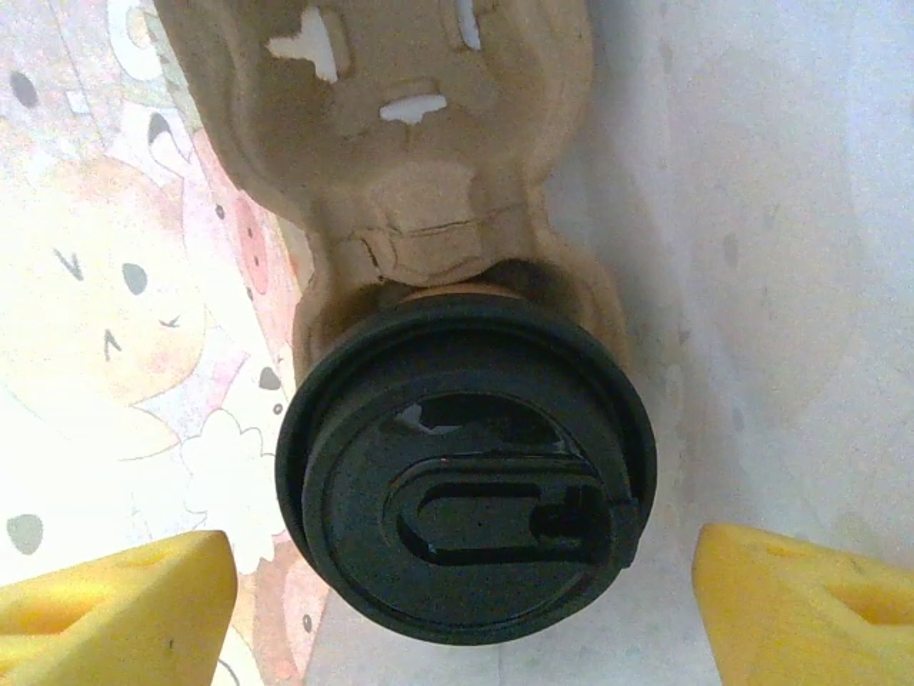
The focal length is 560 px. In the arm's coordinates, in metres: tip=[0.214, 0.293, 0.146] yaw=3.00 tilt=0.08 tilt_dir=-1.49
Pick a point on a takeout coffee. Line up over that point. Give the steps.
Takeout coffee: pixel (464, 479)
Where the gripper would land: (465, 481)
Gap right in the picture ≈ 0.000 m
Gap up in the picture ≈ 0.000 m
Picture right, in the arm's axes = (cos(yaw), sin(yaw)) = (cos(3.00), sin(3.00)) = (-0.990, 0.141)
Picture up, in the arm's axes = (-sin(yaw), cos(yaw)) = (-0.141, -0.990)
Move = gap right * picture right + gap up * picture up = 0.000 * (-0.990, 0.141) + 0.000 * (-0.141, -0.990) = (0.000, 0.000) m
New position = tip + move = (0.214, 0.293) + (0.000, 0.000) = (0.214, 0.293) m
Length of the move = sqrt(0.000^2 + 0.000^2) = 0.000 m
Lined up already (within 0.02 m)? 0.000 < 0.02, so yes
